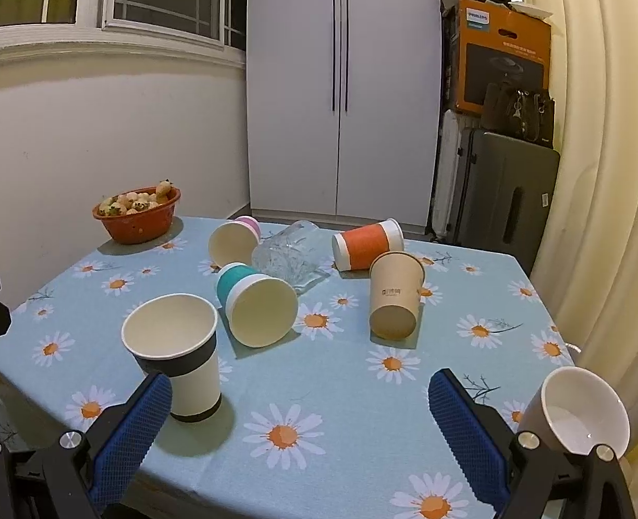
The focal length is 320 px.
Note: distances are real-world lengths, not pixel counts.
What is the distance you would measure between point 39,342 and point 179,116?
109.3 cm

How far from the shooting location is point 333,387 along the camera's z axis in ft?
0.915

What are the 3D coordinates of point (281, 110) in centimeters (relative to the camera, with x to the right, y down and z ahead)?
(-18.7, -80.0, 157.3)

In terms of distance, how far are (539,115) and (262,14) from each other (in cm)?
141.4

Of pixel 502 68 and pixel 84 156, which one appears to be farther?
pixel 502 68

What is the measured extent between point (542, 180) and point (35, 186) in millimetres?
1615

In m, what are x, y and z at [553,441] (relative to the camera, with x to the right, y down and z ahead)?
(0.162, 0.116, 0.145)

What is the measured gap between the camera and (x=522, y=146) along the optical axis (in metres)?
0.947

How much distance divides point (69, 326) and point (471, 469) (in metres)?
0.451

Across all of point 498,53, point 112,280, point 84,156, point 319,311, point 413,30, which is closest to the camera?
point 319,311

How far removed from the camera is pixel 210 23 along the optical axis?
3.852 feet

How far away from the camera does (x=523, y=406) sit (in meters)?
0.246

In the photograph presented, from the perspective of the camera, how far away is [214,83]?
4.241ft

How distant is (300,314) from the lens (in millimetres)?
379

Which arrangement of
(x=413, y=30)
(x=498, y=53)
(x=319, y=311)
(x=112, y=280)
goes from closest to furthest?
1. (x=319, y=311)
2. (x=112, y=280)
3. (x=498, y=53)
4. (x=413, y=30)

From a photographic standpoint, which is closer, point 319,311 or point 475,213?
point 319,311

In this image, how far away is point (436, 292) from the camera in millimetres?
430

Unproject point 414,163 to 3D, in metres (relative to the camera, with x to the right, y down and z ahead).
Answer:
(0.501, -0.507, 1.570)

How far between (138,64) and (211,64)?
19.94 inches

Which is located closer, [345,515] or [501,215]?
[345,515]

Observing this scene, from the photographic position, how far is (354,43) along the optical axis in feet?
4.405

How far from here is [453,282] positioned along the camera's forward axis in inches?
17.93

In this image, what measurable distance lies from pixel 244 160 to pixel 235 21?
84.3cm
